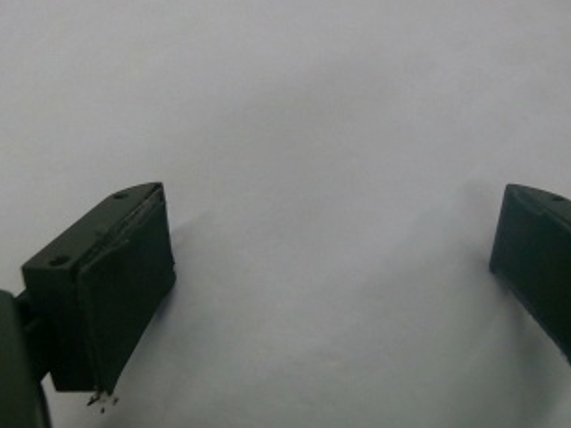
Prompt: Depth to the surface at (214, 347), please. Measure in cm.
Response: Its depth is about 9.5 cm.

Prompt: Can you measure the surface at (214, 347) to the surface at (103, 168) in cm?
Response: About 6.0 cm.

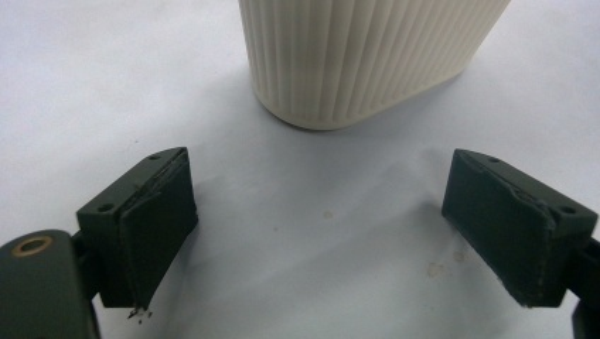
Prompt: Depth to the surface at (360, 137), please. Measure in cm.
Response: Its depth is about 11.7 cm.

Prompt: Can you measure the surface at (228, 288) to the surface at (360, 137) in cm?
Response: About 7.0 cm.

